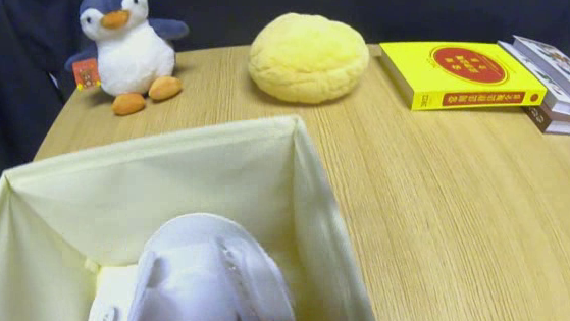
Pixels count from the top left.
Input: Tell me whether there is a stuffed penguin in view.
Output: Yes, a stuffed penguin sits on the table.
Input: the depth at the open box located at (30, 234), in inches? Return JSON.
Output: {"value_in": 7.2}
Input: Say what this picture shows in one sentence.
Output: A wooden table holds an open cream fabric box with a white item inside, along with a plush penguin, a round yellow plush object and some books.
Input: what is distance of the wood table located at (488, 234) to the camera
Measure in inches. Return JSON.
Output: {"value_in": 12.5}
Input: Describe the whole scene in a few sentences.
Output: A light wooden table stands in front of a dark backdrop, with an open cream box in the foreground that has something white inside. Behind the box are a blue and white plush penguin on the left and a soft, round yellow object near the middle. A thick yellow book with a red oval on its cover lies to the right, next to a small stack of other books.
